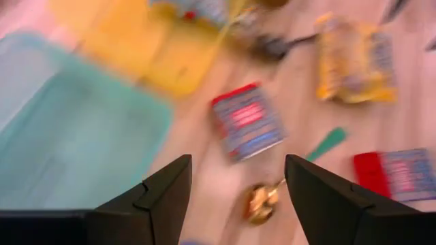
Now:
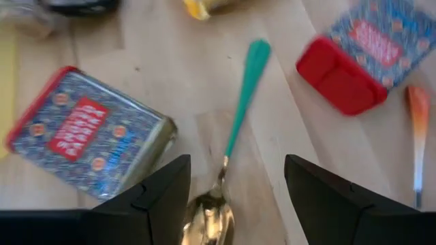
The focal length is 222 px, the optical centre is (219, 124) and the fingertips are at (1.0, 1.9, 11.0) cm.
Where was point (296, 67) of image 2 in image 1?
[354, 157]
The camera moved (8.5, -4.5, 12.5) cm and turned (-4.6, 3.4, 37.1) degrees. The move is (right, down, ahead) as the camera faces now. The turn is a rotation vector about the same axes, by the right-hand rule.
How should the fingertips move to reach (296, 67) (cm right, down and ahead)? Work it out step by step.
Match in image 1: (354, 157)
Lens distortion: small
Without the rotation = (354, 157) rotated by (4.6, -3.4, -37.1) degrees = (326, 58)
Parallax in x = 326 - 296 = 30 px
Pixels from centre = 326 - 219 = 107 px
Depth = (focal length * move right - pixels from centre * move ahead) / parallax = (222 * 8.5 - 107 * 12.5) / 30 = (1887 - 1337.5) / 30 = 549.5 / 30 = 18.3 cm
Right of the camera = (x - centre x) * depth / focal length = (296 - 219) * 18.3 / 222 = 6.3 cm
Down from the camera = (y - centre y) * depth / focal length = (67 - 124) * 18.3 / 222 = -4.7 cm
From the fingertips = (right, down, depth) - fingertips = (6.3, -4.7, 18.3) - (1.0, 1.9, 11.0) = (5.3, -6.6, 7.3) cm
Between the fingers? no
